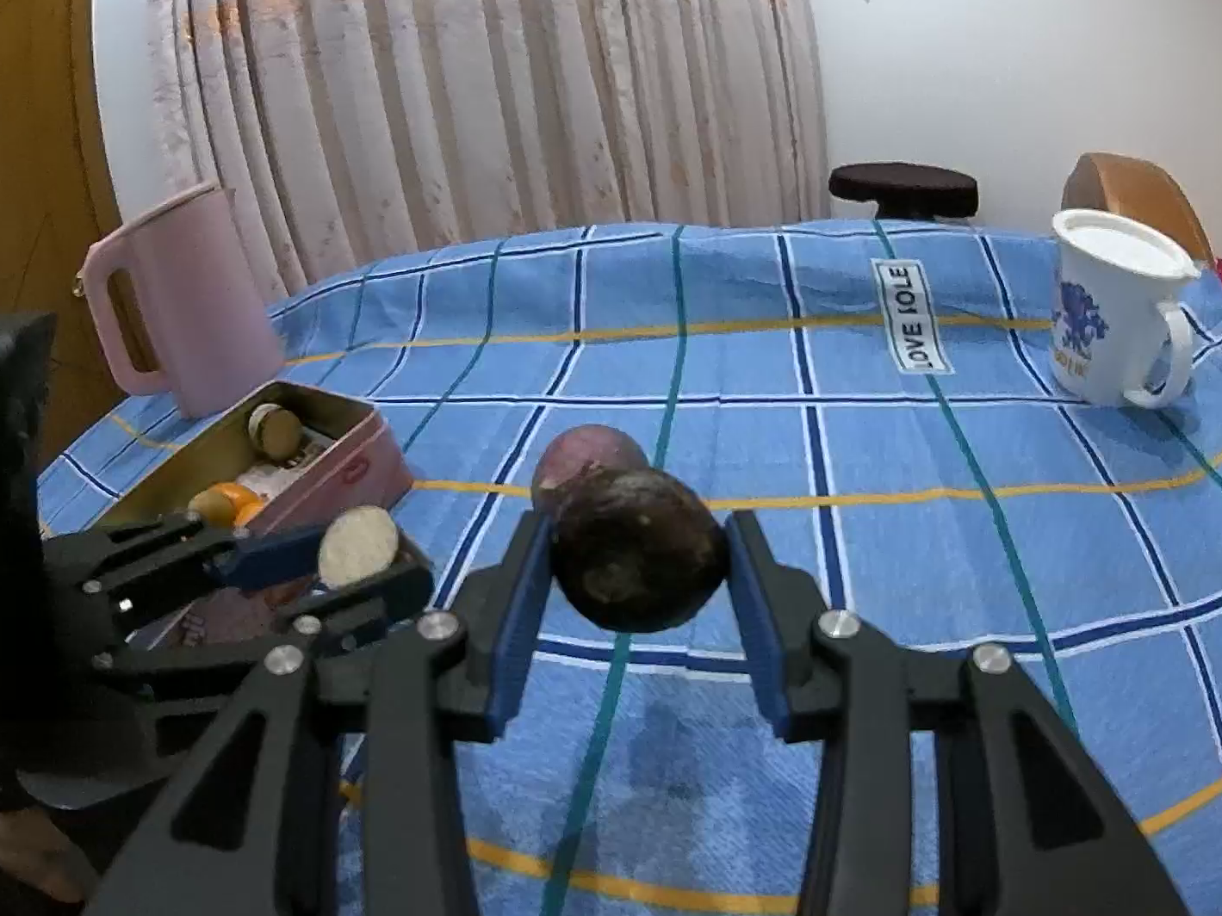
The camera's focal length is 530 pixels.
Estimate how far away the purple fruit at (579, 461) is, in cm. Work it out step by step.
Actual span: about 4.2 cm
Endpoints: (531, 486), (630, 437)
Span in pixels = sqrt((630 - 531)^2 + (486 - 437)^2) = 110 px
Depth = focal length * actual span / span in pixels = 530 * 4.2 / 110 = 20.2 cm
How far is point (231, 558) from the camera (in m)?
0.127
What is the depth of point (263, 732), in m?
0.050
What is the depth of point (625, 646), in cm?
16.8
